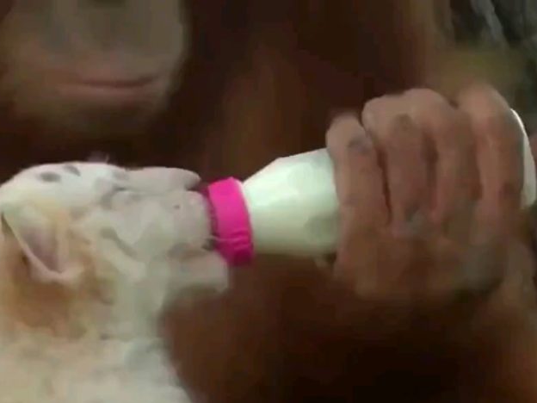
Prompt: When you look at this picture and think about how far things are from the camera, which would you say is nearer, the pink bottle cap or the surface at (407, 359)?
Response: Going with the pink bottle cap.

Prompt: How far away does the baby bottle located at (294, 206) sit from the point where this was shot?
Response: The camera is 93.1 centimeters from the baby bottle located at (294, 206).

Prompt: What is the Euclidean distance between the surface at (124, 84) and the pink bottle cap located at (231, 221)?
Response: It comes to 15.4 centimeters.

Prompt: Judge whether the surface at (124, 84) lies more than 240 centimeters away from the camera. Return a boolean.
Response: False

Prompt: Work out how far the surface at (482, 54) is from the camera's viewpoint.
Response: Roughly 105.2 centimeters from the viewpoint.

